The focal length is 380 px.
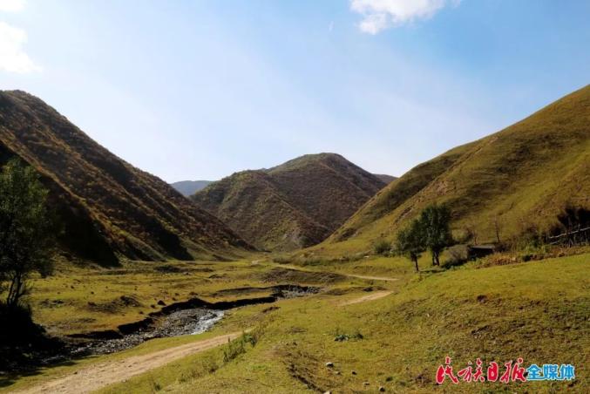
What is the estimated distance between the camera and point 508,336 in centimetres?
1891

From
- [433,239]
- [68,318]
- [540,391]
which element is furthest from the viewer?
[433,239]

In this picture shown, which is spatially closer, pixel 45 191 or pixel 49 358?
pixel 49 358

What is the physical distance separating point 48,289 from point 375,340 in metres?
56.0

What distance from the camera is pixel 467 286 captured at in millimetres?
26078

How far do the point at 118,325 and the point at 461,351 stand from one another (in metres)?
44.8

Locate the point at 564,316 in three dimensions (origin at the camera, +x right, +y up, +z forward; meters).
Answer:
(13.29, -5.91, 18.81)

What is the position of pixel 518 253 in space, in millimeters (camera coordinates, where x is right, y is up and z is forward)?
(20479, -5160, 35000)

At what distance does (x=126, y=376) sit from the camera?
30.7 meters

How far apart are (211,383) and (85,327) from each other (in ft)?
126

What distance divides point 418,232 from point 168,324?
5084 cm

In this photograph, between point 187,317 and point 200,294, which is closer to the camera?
point 187,317

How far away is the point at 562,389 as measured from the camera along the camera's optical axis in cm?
1473

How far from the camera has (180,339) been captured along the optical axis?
42719 mm

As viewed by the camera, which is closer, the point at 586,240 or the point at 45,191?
the point at 586,240

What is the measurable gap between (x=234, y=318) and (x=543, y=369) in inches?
1825

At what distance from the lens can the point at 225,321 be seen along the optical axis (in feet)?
183

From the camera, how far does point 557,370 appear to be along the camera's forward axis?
15.9 m

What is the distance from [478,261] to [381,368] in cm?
2274

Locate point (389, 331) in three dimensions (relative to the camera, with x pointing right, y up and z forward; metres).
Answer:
(6.34, -8.99, 25.45)

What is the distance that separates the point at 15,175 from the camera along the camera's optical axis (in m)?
46.3

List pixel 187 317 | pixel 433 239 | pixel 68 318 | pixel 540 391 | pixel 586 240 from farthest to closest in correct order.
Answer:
pixel 433 239 → pixel 187 317 → pixel 68 318 → pixel 586 240 → pixel 540 391

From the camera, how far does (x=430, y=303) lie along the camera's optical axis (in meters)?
26.0
